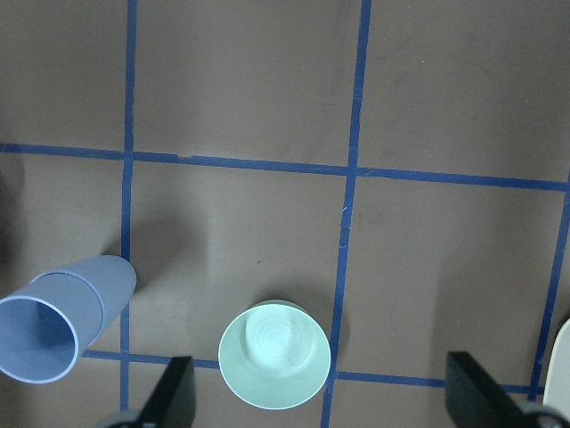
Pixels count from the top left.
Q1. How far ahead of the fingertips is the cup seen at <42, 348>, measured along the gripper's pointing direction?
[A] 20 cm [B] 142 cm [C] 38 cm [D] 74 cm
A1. A

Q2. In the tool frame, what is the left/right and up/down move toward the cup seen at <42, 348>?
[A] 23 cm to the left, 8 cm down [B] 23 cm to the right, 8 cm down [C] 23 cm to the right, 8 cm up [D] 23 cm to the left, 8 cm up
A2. A

